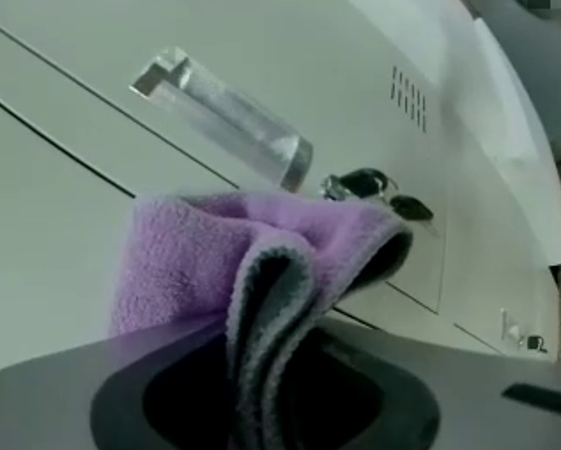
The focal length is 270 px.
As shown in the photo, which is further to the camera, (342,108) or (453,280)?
(453,280)

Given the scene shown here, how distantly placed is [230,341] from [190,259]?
0.125 feet

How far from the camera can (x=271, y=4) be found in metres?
0.176

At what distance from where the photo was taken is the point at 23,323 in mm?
72

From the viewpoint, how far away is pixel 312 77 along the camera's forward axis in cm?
18.0

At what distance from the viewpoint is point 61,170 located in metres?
0.086

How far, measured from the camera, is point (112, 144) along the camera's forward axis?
99 mm

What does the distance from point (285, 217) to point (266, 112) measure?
0.220 feet

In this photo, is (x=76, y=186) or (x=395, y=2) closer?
(x=76, y=186)

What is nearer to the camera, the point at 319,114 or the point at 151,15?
the point at 151,15

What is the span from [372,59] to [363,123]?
101mm

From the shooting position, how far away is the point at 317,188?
159 millimetres

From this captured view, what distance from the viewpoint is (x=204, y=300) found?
0.107 meters

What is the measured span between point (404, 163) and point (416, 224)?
5.3cm

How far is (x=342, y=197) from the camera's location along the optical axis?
0.164 m

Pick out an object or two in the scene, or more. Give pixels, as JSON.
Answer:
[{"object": "clear plastic pull handle", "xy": [220, 114]}]

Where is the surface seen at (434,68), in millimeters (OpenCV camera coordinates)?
(215, -204, 302)

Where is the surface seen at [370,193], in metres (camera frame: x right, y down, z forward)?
(0.052, -0.017, 0.149)
